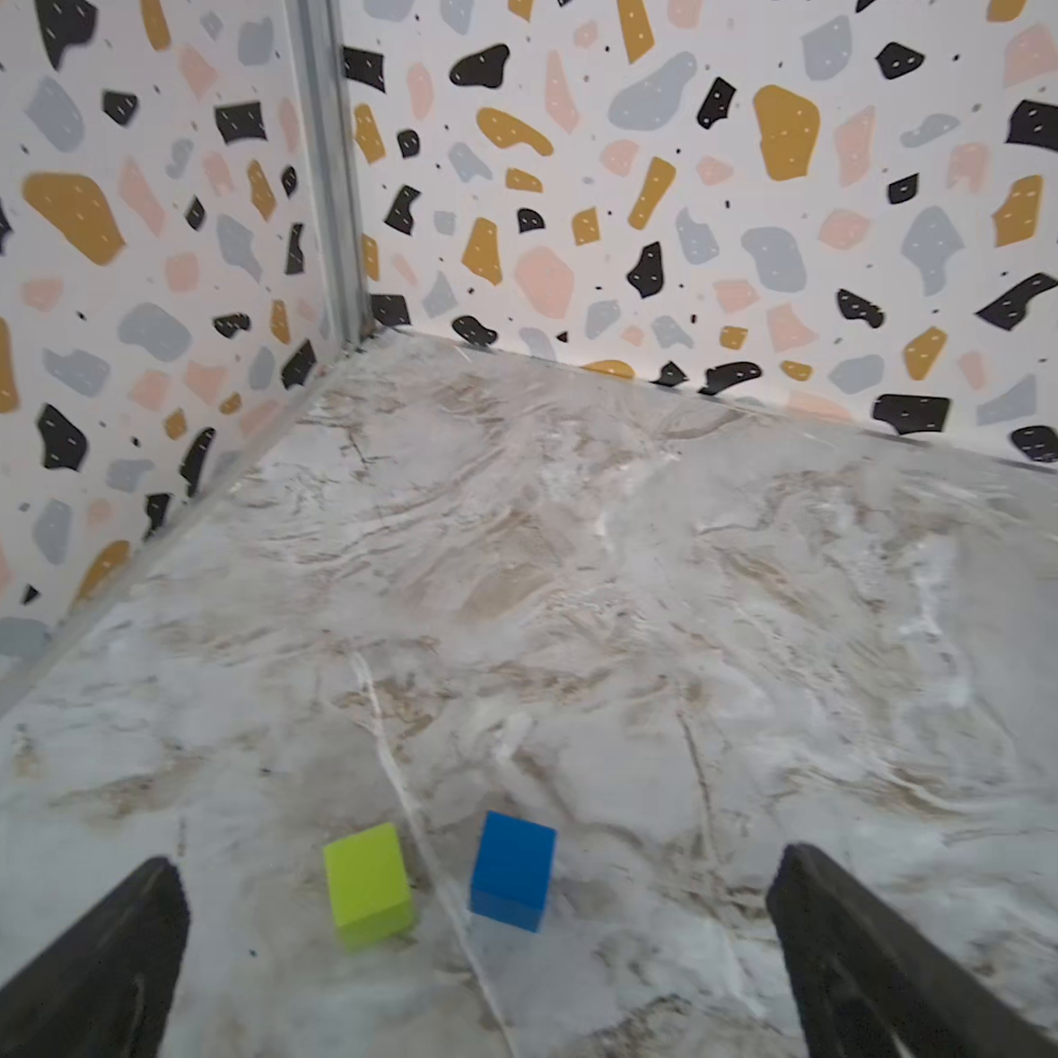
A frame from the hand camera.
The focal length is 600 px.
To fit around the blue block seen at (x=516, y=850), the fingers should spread 2.9 cm.
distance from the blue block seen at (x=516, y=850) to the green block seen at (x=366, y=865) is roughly 6.0 cm
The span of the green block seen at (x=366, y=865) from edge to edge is 3.0 cm.
